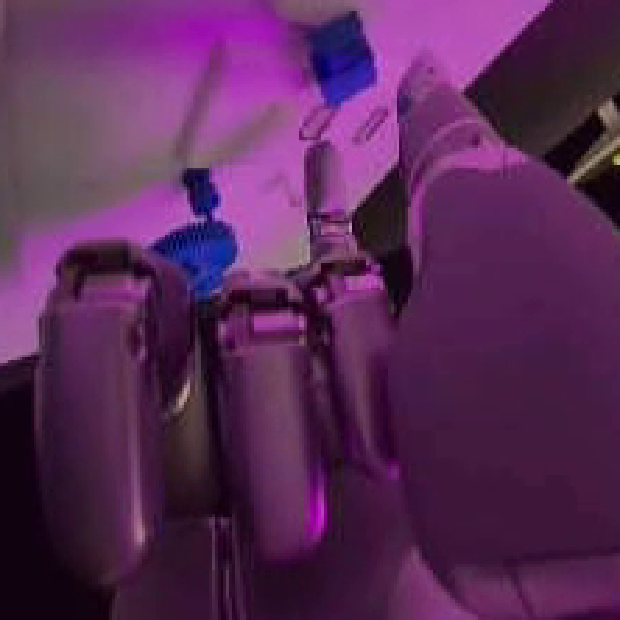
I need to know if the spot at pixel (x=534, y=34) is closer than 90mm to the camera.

No.

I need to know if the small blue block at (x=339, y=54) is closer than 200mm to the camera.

Yes.

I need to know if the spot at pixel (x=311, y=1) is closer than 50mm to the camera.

No.

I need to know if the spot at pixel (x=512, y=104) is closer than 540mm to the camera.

Yes.

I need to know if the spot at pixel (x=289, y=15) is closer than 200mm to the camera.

Yes.

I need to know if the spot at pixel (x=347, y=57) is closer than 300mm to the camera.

Yes.

